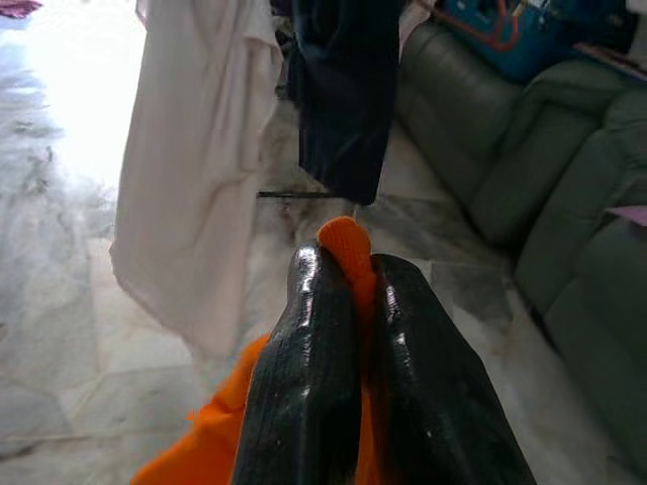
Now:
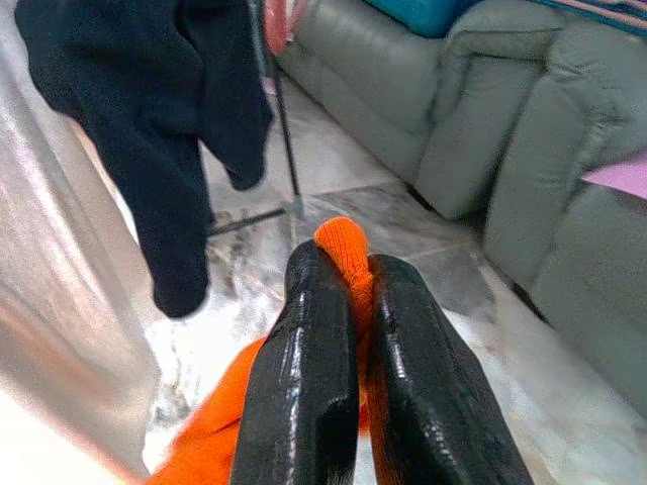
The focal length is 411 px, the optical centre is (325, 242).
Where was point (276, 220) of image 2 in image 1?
[344, 201]
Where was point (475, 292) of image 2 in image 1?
[497, 307]
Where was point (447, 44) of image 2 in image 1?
[526, 90]
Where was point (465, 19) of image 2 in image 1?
[546, 72]
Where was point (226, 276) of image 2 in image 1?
[291, 230]
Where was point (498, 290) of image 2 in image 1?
[518, 311]
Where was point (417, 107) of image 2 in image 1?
[487, 138]
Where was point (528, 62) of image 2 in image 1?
[590, 115]
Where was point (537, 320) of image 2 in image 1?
[545, 345]
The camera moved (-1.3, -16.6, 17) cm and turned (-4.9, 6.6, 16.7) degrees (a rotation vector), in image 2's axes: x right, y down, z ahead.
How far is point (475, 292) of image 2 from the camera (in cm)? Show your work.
In image 1: (497, 307)
Lens distortion: small
Without the rotation = (497, 307) rotated by (4.9, -6.6, -16.7) degrees = (449, 227)
Parallax in y = 227 - 292 = -65 px
Pixels from centre = 227 - 242 = -15 px
Depth = (focal length * move down - pixels from centre * move ahead) / parallax = (411 * (-16.6) - (-15) * 17) / (-65) = (-6822.6 - (-255)) / (-65) = -6567.6 / (-65) = 101.0 cm
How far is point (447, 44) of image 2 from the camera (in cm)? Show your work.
In image 1: (526, 90)
Lens distortion: small
Without the rotation = (526, 90) rotated by (4.9, -6.6, -16.7) degrees = (422, 11)
Parallax in y = 11 - 44 = -33 px
Pixels from centre = 11 - 242 = -231 px
Depth = (focal length * move down - pixels from centre * move ahead) / parallax = (411 * (-16.6) - (-231) * 17) / (-33) = (-6822.6 - (-3927)) / (-33) = -2895.6 / (-33) = 87.7 cm
